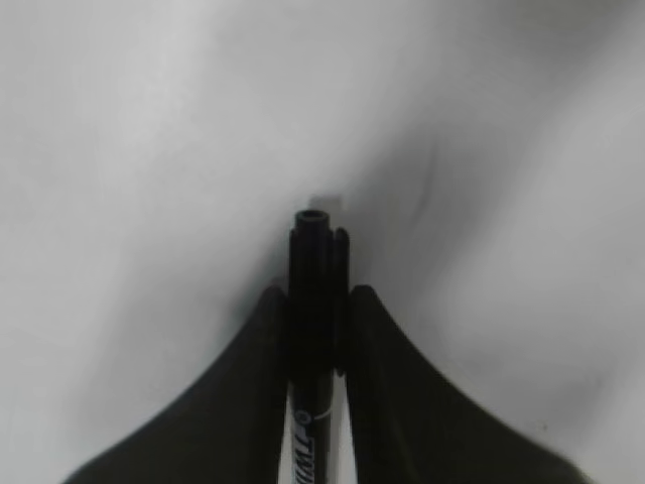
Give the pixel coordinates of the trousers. No trousers visible.
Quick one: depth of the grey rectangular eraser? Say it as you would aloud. Not in this picture.
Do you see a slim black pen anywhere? Yes.
